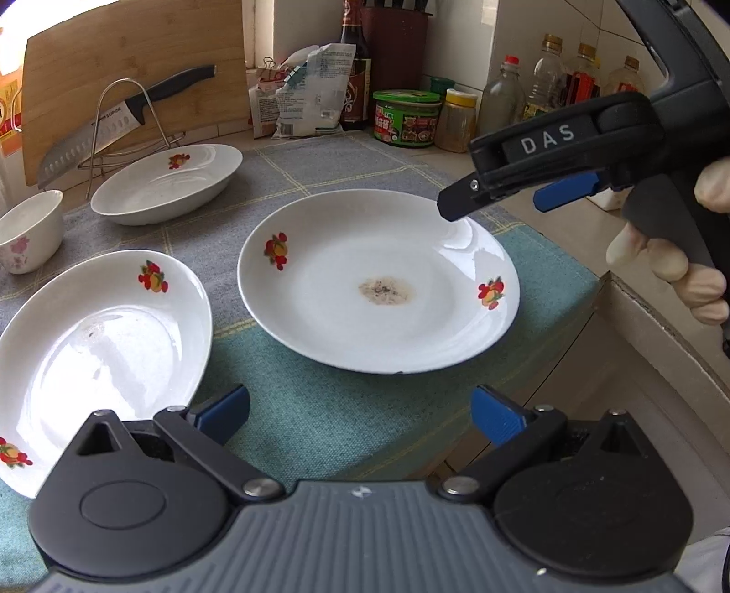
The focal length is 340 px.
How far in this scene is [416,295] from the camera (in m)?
0.227

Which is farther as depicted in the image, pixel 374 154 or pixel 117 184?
pixel 374 154

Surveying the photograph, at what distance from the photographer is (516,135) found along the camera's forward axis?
101 mm

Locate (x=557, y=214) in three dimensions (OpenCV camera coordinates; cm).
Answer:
(24.4, -11.5, 36.2)

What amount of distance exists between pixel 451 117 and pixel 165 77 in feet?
1.390

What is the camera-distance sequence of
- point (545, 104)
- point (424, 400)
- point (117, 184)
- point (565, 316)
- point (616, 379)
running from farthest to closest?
point (545, 104) → point (616, 379) → point (117, 184) → point (565, 316) → point (424, 400)

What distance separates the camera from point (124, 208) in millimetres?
301

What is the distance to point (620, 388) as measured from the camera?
36.8cm

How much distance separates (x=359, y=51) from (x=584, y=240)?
426mm

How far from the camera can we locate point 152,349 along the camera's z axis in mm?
179

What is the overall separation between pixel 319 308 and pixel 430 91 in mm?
456

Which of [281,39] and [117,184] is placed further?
[281,39]

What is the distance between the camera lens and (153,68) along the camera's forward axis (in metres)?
0.311

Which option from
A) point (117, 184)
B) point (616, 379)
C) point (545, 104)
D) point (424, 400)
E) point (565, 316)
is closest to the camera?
point (424, 400)

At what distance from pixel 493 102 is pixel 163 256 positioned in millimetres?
473

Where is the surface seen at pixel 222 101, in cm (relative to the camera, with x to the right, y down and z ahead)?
(-19.2, -28.4, 37.8)

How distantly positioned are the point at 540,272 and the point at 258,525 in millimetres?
291

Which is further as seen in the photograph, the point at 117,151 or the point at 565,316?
the point at 117,151

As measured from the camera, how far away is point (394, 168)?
399 mm

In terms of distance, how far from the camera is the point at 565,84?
0.400m

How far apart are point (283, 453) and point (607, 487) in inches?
5.46

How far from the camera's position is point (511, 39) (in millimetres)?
372

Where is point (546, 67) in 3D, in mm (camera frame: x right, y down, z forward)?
(300, -388, 387)
